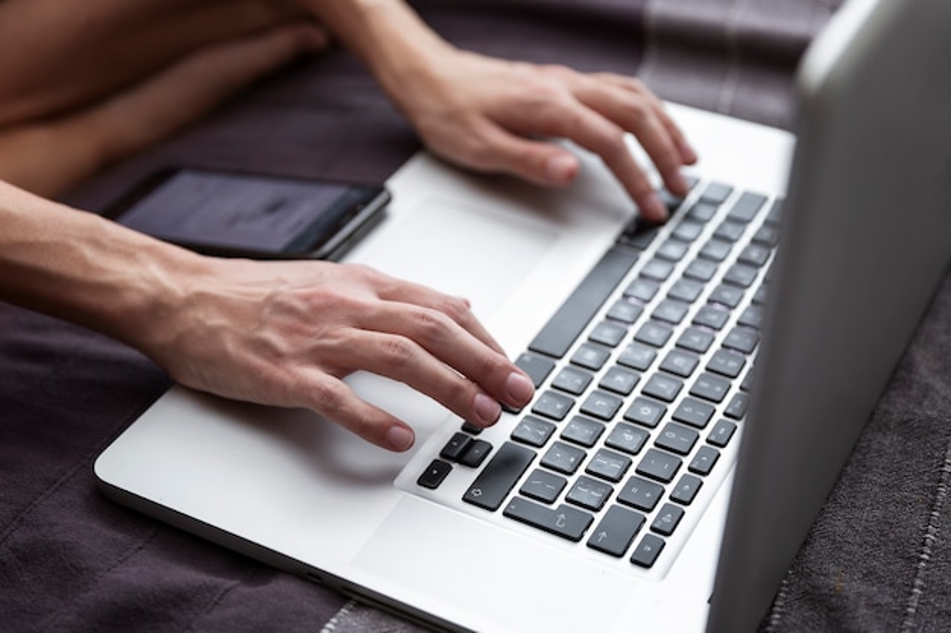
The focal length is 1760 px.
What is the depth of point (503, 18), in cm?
104.5
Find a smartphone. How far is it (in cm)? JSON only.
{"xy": [251, 213], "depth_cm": 87.3}
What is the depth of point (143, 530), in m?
0.738
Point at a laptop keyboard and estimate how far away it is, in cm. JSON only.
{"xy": [632, 383], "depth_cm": 76.4}
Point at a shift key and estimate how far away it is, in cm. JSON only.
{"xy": [499, 477], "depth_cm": 72.3}
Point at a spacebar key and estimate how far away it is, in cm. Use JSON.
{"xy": [584, 302], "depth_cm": 81.0}
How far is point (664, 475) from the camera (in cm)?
71.8
